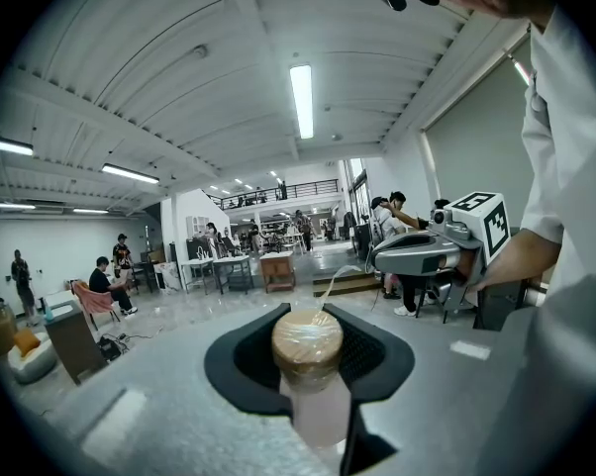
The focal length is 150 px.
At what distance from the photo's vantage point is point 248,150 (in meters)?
2.614

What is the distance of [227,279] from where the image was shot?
3361 mm

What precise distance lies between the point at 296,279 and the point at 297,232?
6.657 feet

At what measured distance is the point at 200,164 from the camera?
2519mm

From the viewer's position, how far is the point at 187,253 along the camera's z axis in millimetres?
3694

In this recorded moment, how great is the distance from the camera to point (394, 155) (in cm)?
244.2

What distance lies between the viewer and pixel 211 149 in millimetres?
2288

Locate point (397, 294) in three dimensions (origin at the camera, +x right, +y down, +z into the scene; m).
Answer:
(1.546, 0.893, 1.996)

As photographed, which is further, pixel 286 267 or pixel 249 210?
pixel 249 210

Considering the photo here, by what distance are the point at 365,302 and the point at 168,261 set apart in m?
5.211

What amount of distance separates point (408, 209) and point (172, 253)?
6068 mm

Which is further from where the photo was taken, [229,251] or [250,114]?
[229,251]

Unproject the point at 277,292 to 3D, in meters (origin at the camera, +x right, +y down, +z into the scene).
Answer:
(-0.421, 1.128, 2.982)

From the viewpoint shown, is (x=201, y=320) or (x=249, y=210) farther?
(x=249, y=210)

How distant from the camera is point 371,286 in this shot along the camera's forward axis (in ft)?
8.028

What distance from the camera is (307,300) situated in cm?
250.3

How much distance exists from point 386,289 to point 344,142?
291.3 cm
